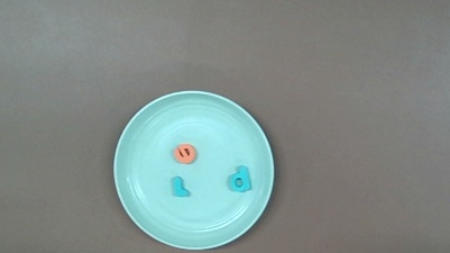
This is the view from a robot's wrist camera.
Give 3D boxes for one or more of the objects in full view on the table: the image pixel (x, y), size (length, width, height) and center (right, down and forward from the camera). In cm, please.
- light green plate: [213, 200], [19.5, 19.4, 2.1], [-3.8, 5.8, 55.6] cm

